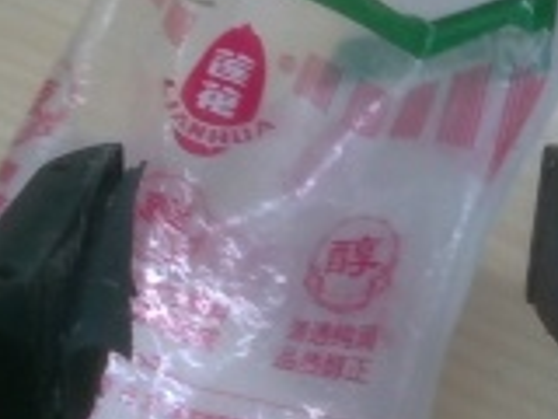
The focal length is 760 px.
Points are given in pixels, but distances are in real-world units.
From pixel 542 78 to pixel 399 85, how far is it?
28 millimetres

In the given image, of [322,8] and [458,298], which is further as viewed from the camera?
[322,8]

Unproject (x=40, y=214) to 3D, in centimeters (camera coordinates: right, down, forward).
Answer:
(-2.5, 0.0, 8.0)

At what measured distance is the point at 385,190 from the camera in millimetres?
146

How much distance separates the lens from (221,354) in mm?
140

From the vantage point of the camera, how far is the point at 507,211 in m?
0.228

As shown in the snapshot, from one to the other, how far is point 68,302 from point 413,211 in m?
0.082

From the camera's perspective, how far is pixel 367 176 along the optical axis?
14.8 centimetres

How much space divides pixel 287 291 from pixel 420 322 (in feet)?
0.082

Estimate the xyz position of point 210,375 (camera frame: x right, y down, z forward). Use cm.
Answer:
(-1.2, 2.9, 13.8)

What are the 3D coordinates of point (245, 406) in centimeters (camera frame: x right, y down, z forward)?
(-0.6, 3.4, 13.4)

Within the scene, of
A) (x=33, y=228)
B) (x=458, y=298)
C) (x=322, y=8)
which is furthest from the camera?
(x=322, y=8)

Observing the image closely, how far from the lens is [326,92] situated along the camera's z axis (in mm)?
156

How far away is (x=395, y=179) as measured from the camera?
0.480 ft

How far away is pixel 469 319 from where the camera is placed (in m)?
0.206

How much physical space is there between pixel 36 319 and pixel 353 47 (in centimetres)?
10.6

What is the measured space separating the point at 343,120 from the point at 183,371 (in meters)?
0.058

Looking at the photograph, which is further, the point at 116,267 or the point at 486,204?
the point at 486,204

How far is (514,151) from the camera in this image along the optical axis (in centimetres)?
14.1

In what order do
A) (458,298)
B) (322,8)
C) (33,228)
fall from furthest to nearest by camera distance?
(322,8)
(458,298)
(33,228)

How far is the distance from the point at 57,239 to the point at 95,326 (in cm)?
1.0

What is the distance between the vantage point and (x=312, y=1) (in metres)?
0.158

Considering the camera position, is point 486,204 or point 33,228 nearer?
point 33,228
